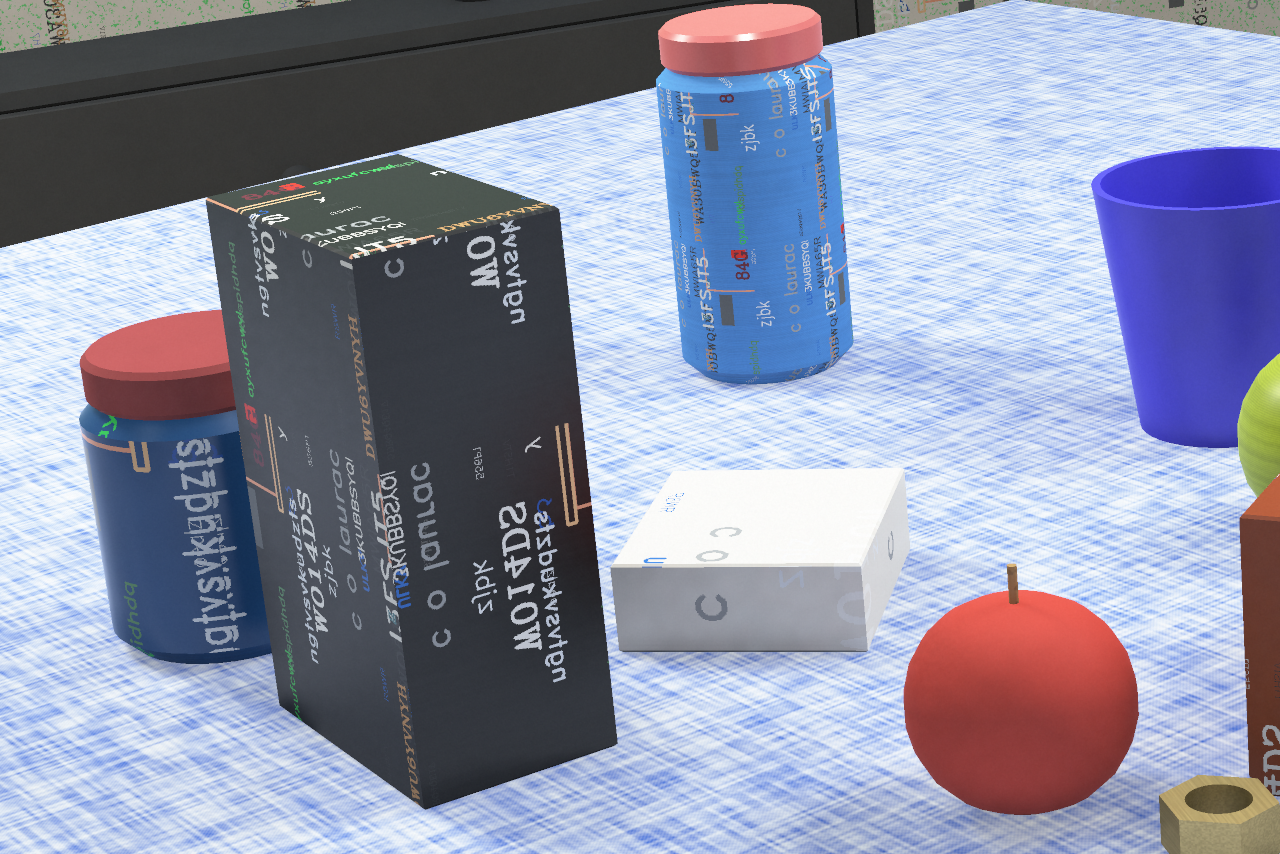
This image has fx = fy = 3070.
- the box at 763,561 vs the jar at 754,193 farther: The jar
- the surface at 747,199 vs the surface at 57,26 farther: The surface at 57,26
- the nut at 1220,817 vs the cup at 1194,282 farther: The cup
- the surface at 1173,788 vs the surface at 795,528 farther: The surface at 795,528
- the surface at 429,769 vs the surface at 1229,300 farther: The surface at 1229,300
- measured depth of the surface at 1172,279: 1.012 metres
- distance the jar at 754,193 to the nut at 1220,817: 0.428 metres
